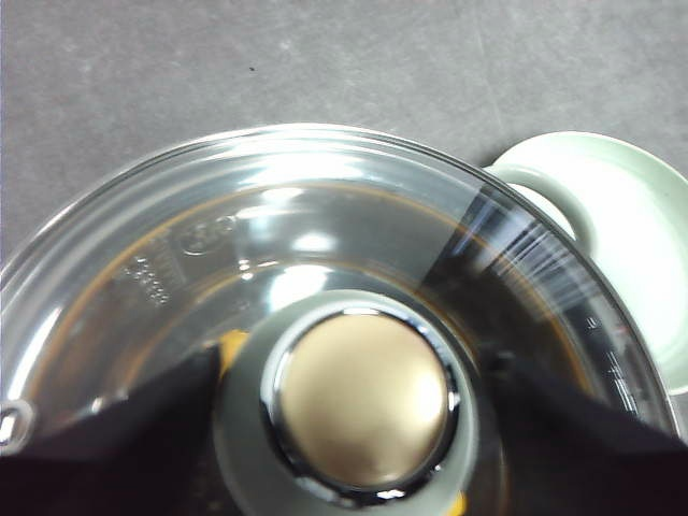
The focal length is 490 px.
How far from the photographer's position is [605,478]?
79mm

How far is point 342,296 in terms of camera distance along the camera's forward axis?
12.4 centimetres

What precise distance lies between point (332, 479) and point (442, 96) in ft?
1.233

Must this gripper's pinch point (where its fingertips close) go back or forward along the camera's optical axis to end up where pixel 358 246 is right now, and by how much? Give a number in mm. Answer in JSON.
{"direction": "forward", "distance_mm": 92}

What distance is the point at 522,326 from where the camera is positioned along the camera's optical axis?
0.216m

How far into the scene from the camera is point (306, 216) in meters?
0.217

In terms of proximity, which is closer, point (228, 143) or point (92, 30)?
point (228, 143)

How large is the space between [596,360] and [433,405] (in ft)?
0.370

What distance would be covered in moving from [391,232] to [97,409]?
0.456ft

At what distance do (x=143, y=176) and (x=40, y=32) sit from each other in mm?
302

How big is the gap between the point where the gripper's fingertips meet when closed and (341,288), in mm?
98

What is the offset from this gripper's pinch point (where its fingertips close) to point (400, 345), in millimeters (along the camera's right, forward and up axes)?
(12, -14, 6)

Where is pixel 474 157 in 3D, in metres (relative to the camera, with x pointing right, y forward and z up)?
(0.099, 0.396, 0.082)

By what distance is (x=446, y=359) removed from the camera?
0.121m

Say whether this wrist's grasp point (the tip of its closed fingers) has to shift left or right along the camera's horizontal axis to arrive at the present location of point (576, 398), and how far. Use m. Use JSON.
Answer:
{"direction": "right", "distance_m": 0.044}

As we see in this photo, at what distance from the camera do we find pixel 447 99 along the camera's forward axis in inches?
16.52

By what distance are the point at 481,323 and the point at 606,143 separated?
25.7cm

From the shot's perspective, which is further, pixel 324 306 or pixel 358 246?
pixel 358 246

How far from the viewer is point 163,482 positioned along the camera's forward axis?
97 millimetres

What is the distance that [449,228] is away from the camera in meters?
0.217

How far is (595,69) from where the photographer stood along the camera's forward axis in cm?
46.3

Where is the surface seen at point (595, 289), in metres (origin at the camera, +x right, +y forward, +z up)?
(0.098, 0.199, -0.013)

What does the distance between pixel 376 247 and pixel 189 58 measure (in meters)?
0.276

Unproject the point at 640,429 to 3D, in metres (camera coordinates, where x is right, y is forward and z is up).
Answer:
(0.050, 0.085, -0.029)

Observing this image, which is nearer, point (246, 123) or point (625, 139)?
point (246, 123)

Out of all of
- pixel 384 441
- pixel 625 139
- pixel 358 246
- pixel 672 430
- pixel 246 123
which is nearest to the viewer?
pixel 384 441

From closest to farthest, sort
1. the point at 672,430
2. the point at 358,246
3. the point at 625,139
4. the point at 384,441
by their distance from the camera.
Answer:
the point at 384,441 → the point at 672,430 → the point at 358,246 → the point at 625,139
